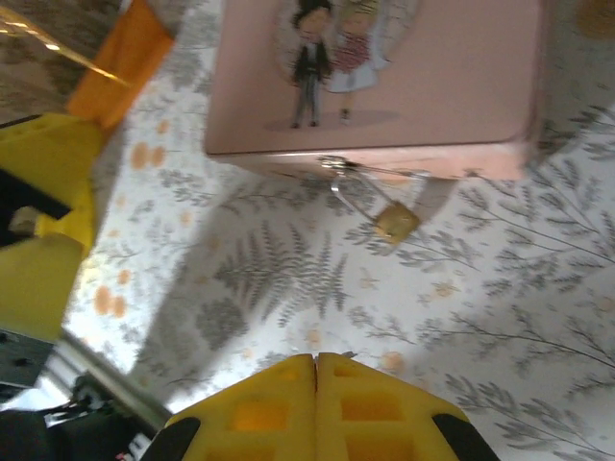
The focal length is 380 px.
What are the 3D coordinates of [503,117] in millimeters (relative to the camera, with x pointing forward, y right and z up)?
(193, 100, 59)

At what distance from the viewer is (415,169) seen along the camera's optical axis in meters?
0.263

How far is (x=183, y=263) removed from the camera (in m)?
0.434

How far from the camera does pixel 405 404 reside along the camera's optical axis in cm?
6.6

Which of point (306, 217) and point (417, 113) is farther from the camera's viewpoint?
point (306, 217)

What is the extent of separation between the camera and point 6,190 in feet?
0.709

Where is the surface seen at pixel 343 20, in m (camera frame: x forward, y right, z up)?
(0.254, 0.023, 0.143)

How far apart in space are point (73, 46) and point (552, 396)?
0.774 meters

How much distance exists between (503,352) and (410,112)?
0.173 m

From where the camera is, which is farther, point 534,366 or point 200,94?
point 200,94

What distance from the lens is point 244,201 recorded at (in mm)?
395

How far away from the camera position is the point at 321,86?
25.7 cm

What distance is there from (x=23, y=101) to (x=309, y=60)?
542 mm

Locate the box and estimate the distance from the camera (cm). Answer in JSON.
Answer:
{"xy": [384, 77], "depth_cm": 23.3}

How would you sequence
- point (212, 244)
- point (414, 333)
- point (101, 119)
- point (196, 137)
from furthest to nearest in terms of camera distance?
1. point (101, 119)
2. point (196, 137)
3. point (212, 244)
4. point (414, 333)

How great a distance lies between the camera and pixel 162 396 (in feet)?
1.394

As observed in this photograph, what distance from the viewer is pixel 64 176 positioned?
222 millimetres

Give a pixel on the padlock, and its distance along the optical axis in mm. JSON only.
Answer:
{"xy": [395, 223], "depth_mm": 286}

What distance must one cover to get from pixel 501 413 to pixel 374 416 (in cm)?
22.9
